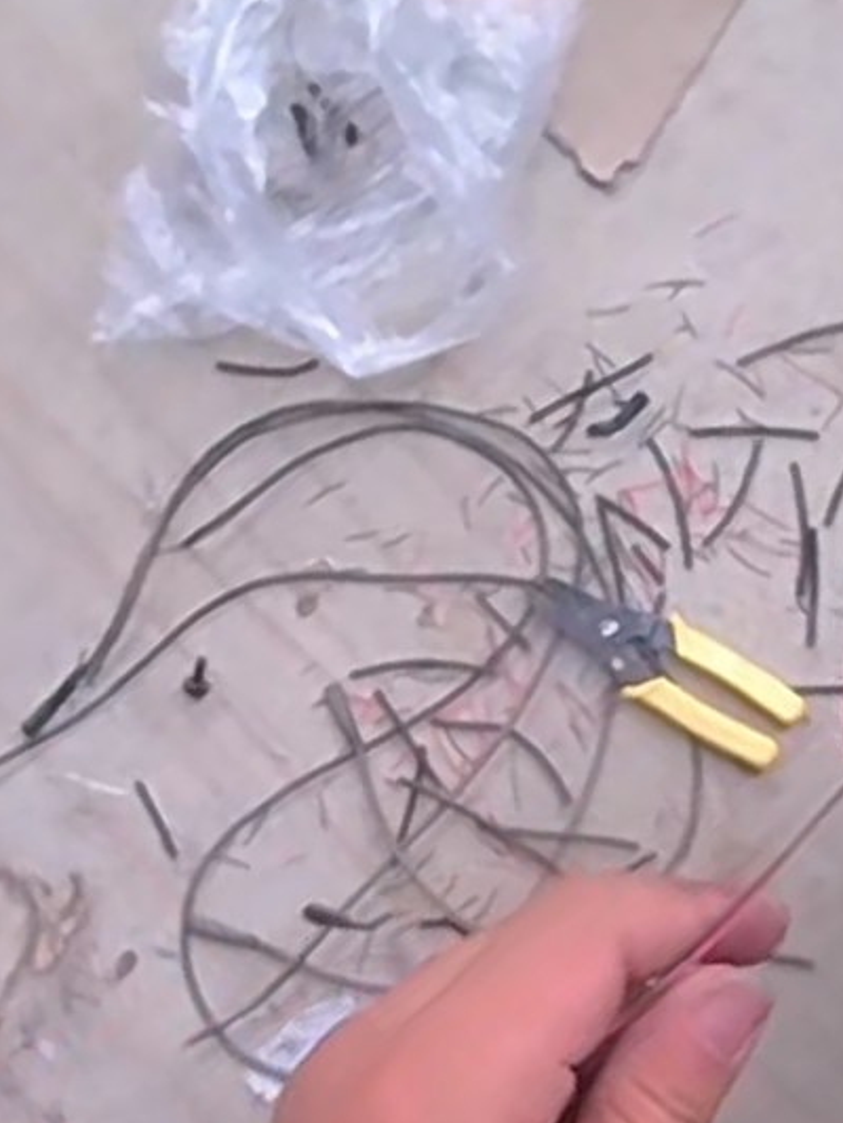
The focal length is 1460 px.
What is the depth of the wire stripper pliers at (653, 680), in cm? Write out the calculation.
Edges: (538, 588), (779, 737)
True size parallel to the image plane ≈ 15.7 cm
Size in pixels = sqrt((779 - 538)^2 + (737 - 588)^2) = 283 px
Distance from the camera = focal length * true size / size in pixels = 1460 * 15.7 / 283 = 81.0 cm
